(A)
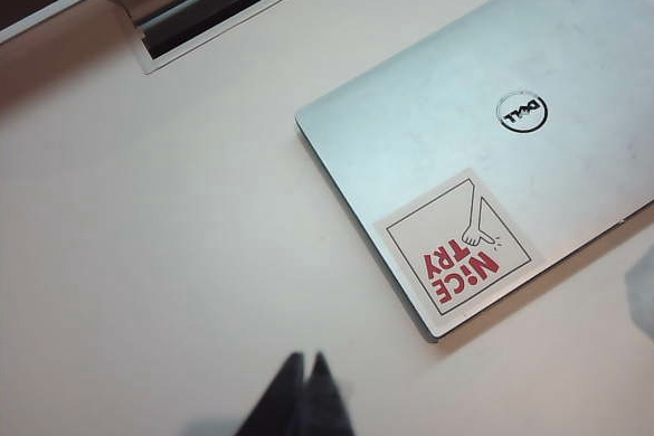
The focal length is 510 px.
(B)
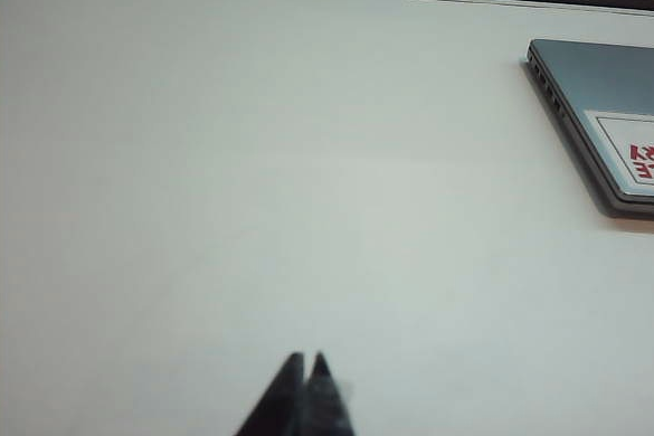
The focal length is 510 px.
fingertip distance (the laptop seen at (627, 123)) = 35.5 cm.
